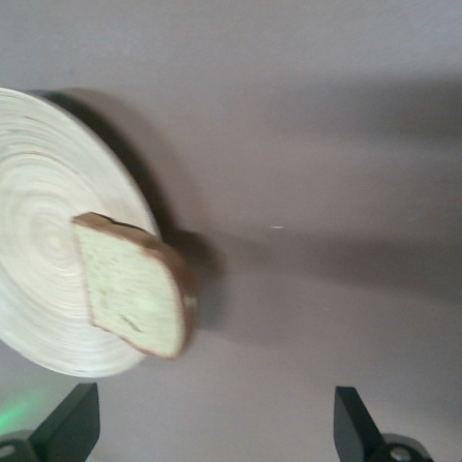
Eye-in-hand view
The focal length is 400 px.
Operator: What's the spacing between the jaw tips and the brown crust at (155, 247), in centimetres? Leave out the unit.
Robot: 14.9
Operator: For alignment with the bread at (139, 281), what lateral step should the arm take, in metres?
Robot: 0.069 to the left
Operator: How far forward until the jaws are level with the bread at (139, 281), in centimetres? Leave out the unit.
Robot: 14.2
